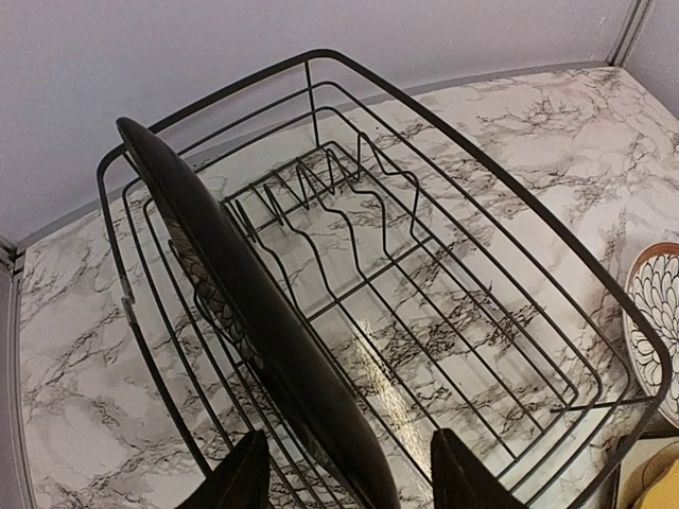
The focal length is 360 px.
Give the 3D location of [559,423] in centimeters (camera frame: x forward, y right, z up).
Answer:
(24.7, 18.2, -13.7)

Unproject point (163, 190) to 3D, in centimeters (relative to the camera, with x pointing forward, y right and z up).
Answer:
(9.8, -5.5, 2.2)

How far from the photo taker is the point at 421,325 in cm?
29.8

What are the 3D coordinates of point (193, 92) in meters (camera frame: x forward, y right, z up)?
(0.363, -0.178, 0.199)

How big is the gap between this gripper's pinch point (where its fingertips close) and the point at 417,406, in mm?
191

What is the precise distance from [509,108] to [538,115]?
1.75 inches

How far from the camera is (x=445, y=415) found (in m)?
0.26

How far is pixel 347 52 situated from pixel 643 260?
416mm

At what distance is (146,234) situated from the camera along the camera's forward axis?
1.172 ft

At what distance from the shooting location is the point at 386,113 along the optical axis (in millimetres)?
428

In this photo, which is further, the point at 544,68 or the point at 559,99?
the point at 544,68

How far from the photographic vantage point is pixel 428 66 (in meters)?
0.46

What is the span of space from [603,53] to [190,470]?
0.95m

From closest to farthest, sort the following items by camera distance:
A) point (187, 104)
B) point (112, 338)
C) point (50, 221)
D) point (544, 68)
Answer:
point (112, 338)
point (187, 104)
point (50, 221)
point (544, 68)

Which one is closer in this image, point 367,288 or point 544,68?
point 367,288

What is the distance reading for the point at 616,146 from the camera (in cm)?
40.0

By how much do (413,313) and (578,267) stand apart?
18.5 centimetres

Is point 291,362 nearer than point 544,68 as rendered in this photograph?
Yes

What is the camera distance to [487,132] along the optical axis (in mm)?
409

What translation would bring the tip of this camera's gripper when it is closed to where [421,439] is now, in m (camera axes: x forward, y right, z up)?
(0.159, 0.058, -0.085)

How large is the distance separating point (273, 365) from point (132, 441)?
271 mm

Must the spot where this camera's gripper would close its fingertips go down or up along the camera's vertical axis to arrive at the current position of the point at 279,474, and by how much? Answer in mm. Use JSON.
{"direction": "down", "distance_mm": 111}

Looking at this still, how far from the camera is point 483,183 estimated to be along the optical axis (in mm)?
368

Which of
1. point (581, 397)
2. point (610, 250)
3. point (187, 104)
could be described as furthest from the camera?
point (187, 104)

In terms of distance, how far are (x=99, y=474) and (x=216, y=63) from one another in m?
0.44

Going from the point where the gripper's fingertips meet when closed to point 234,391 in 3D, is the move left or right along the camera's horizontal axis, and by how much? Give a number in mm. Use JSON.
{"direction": "left", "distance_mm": 93}

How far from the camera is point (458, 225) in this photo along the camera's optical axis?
338mm
